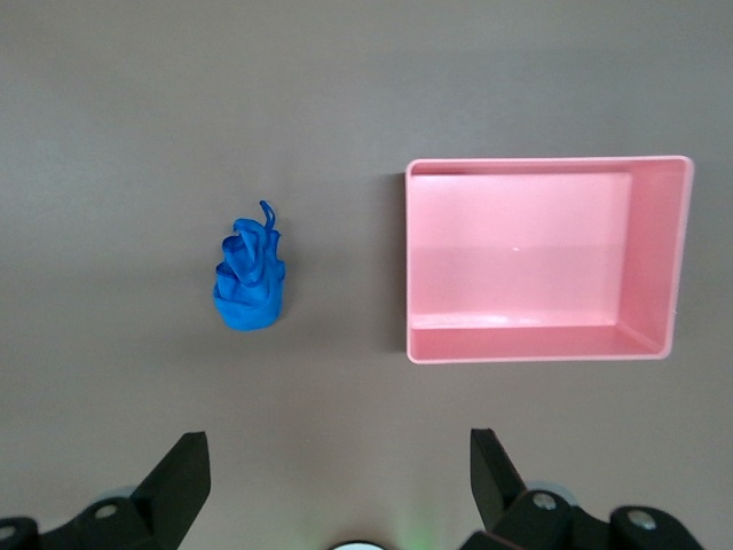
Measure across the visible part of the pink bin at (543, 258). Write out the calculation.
True size ~ 32.8 cm
Opposite edges: (407, 261), (680, 257)
Apparent size = sqrt((680 - 407)**2 + (261 - 257)**2) = 273 px
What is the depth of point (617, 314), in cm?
62.3
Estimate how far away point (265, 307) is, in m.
0.590
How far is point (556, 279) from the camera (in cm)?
61.4
